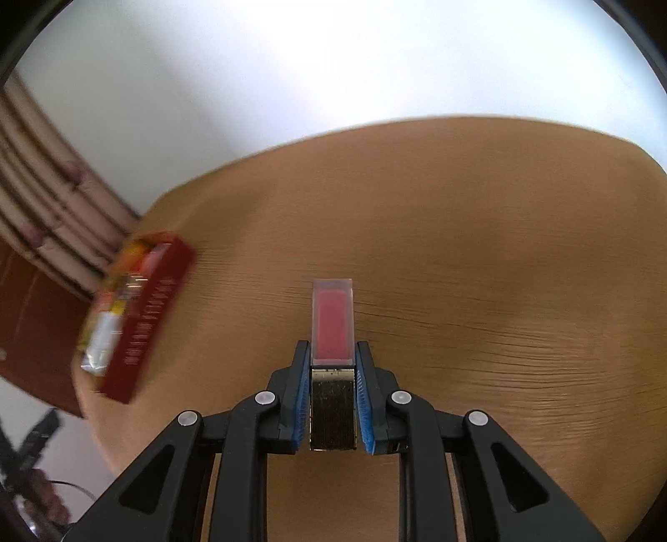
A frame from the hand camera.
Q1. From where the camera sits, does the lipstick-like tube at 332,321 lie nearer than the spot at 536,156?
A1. yes

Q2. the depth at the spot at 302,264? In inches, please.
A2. Roughly 9.2 inches.

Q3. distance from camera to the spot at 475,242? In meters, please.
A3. Depth: 0.179 meters.

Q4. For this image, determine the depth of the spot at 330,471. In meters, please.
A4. Depth: 0.131 meters.

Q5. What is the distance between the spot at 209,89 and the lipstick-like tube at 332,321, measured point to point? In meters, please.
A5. I'd say 0.502 meters.

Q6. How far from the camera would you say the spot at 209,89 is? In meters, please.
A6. Maybe 0.340 meters.

